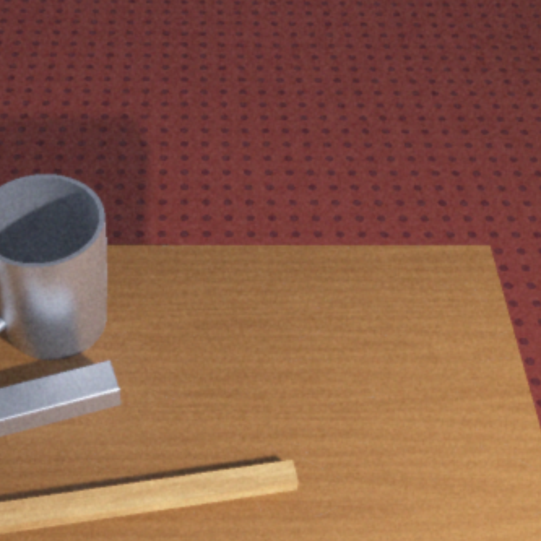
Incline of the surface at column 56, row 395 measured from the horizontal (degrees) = 1
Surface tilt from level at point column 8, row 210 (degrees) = 89
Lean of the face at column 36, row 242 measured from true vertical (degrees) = 3
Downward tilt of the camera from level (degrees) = 49
